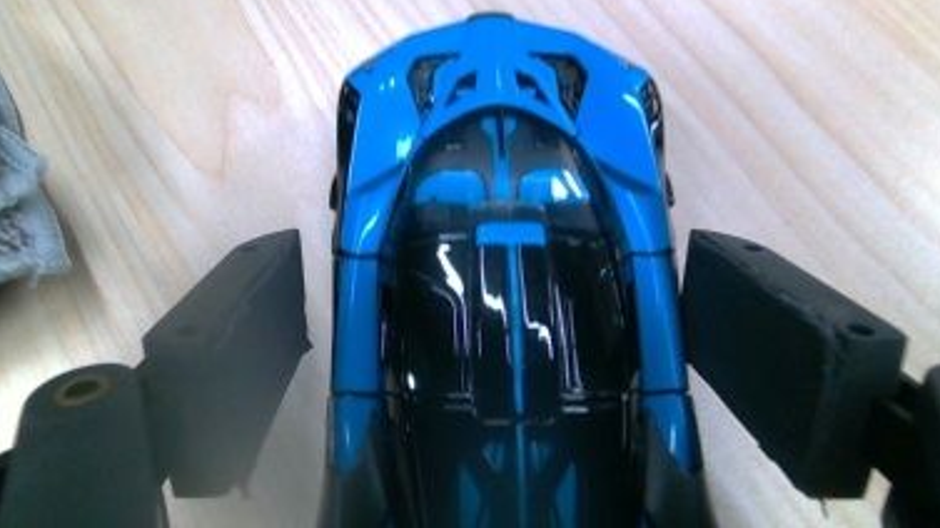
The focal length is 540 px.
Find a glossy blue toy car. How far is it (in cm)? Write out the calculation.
Pixel: (509, 409)
Edges: (335, 268), (674, 268)
Apparent size = 674 - 335 = 339 px
Physical size ≈ 5.0 cm
Distance = focal length × physical size / apparent size = 540 × 5.0 / 339 = 8.0 cm
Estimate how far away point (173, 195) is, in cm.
13.3
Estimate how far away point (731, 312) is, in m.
0.08
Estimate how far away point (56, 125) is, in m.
0.14
